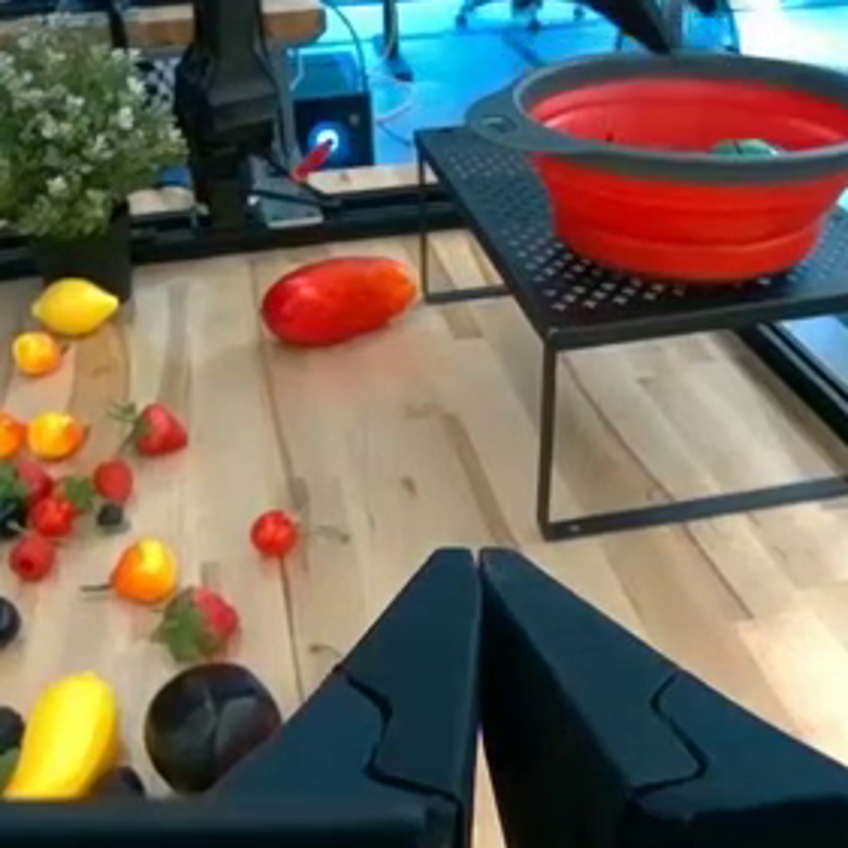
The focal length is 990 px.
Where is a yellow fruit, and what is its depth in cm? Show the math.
Pixel: (64, 758)
Endpoints: (25, 727), (111, 756)
Span in the image = √((111 - 25)² + (756 - 727)²) = 91 px
Real span ≈ 3.9 cm
Distance = focal length · real span / span in the image = 990 · 3.9 / 91 = 42.4 cm
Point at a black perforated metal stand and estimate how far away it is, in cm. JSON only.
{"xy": [589, 306], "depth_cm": 48.8}
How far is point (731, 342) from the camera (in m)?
0.721
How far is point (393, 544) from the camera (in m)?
0.552
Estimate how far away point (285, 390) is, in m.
0.687
